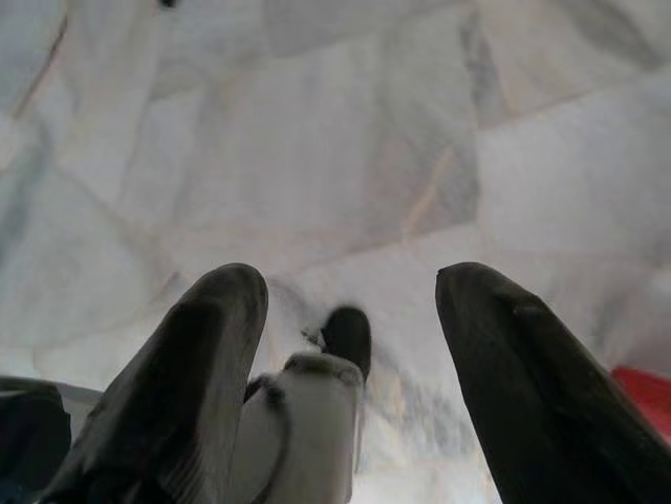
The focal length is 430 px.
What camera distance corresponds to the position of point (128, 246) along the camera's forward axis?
2.310ft

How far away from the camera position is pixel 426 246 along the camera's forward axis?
2.113 ft

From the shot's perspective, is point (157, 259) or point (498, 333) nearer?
point (498, 333)

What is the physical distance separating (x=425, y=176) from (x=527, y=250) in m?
0.189

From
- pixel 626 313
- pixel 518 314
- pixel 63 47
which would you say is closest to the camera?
pixel 518 314

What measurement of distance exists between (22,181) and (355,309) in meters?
0.659

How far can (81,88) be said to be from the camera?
0.799 m

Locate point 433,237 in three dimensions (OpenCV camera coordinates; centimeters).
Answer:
(15.3, -1.5, 64.3)

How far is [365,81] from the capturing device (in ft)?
2.187

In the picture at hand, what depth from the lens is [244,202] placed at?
67.9 cm

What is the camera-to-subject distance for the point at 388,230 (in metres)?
0.652

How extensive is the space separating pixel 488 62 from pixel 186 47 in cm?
52.9

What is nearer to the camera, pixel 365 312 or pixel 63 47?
pixel 365 312

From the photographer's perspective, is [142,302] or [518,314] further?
[142,302]

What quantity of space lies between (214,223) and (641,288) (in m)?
0.653

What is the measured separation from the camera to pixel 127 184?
2.363 ft

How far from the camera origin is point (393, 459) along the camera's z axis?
63.7 cm

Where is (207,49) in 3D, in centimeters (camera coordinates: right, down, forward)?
(-22.6, -35.3, 74.9)

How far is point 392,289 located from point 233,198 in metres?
0.292

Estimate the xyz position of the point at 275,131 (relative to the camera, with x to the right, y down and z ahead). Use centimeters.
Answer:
(-9.5, -18.7, 68.0)

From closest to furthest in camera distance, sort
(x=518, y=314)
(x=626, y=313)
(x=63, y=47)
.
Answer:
(x=518, y=314)
(x=626, y=313)
(x=63, y=47)

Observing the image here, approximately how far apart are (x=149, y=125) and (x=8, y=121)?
0.310 metres

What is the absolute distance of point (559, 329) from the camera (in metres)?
0.066
